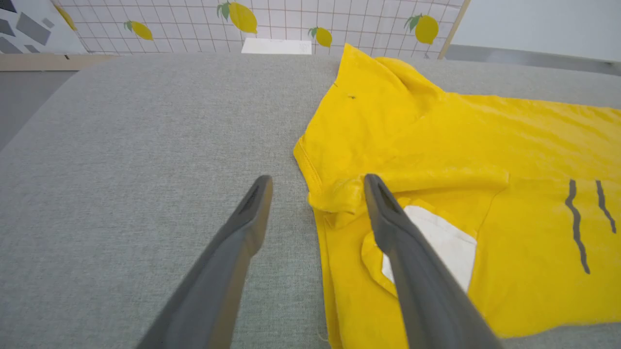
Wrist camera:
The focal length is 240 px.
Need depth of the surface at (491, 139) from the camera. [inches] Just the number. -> 8.9
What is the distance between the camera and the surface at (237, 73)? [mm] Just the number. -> 288
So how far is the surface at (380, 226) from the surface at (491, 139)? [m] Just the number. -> 0.213
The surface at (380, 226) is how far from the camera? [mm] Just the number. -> 85
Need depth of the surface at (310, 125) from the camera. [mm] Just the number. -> 220
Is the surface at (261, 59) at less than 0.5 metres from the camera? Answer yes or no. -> yes
